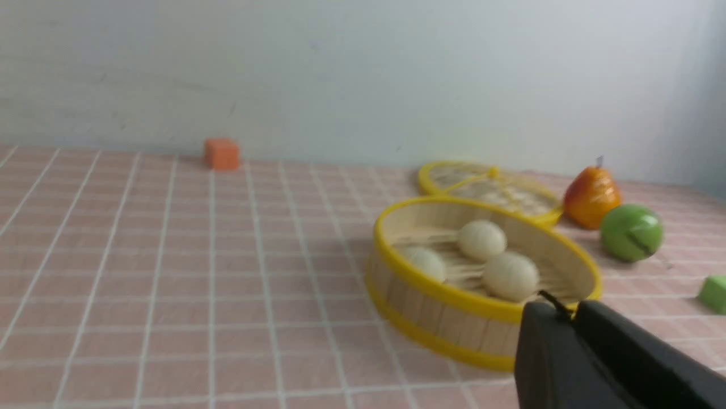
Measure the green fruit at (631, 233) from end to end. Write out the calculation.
True span: about 7.4 cm
Opposite edges: (631, 204), (631, 262)
Apparent span = 262 - 204 = 58 px
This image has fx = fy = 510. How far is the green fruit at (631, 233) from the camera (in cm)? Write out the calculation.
Depth = focal length * true span / apparent span = 510 * 7.4 / 58 = 65.1 cm
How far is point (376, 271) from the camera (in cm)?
49.0
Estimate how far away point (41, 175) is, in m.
0.608
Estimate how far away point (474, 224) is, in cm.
57.3
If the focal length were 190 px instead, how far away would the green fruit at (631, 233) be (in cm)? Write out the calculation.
Depth = focal length * true span / apparent span = 190 * 7.4 / 58 = 24.2 cm
